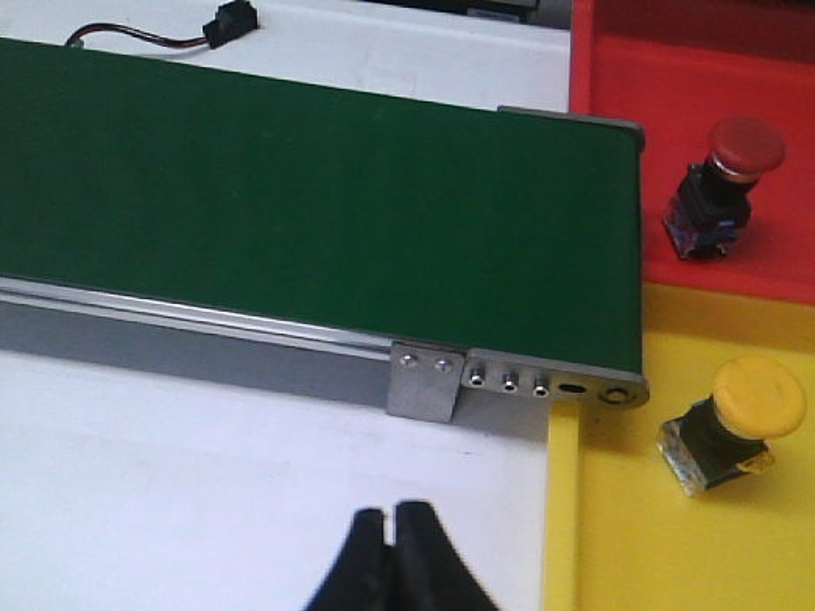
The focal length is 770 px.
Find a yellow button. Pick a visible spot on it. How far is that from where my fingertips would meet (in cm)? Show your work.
Where the fingertips would meet: at (407, 566), depth: about 11.7 cm
Yellow button: at (758, 396), depth: about 32.5 cm
Ahead = object depth - fingertip depth = 32.5 - 11.7 = 20.8 cm
Right of the fingertips: about 15.3 cm
Down from the fingertips: about -1.5 cm
Straight-line distance = sqrt(ahead^2 + right^2 + down^2) = sqrt(20.8^2 + 15.3^2 + (-1.5)^2) = 25.9 cm
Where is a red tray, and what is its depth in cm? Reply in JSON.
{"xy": [675, 66], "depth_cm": 53.9}
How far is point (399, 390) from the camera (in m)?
0.372
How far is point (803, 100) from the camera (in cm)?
52.7
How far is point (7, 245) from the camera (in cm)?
35.3
